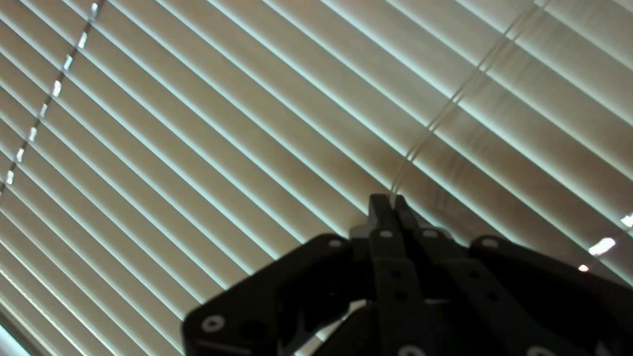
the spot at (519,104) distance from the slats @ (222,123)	16.5 cm.
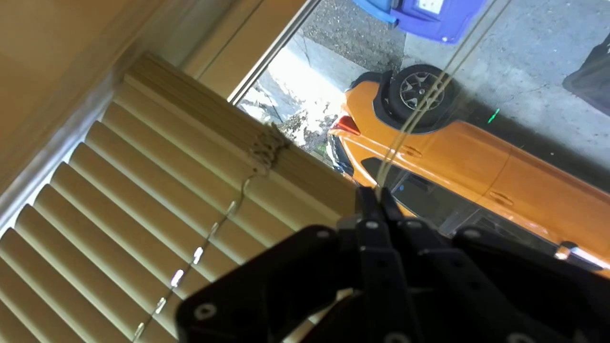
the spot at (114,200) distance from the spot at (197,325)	20.1 cm.
